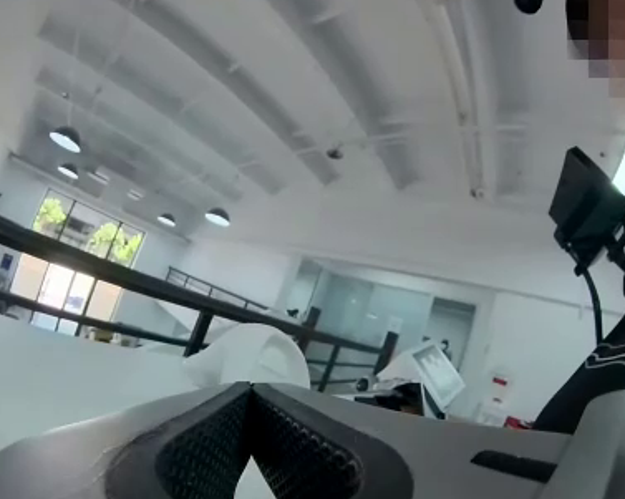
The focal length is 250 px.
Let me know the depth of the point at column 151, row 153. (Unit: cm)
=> 476.2
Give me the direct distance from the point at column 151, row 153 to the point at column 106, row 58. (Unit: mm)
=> 2344
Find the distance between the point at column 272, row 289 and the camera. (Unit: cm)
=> 525.9
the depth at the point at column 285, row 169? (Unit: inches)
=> 204.4
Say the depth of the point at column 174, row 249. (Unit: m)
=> 6.570
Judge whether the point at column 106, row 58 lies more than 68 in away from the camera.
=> yes
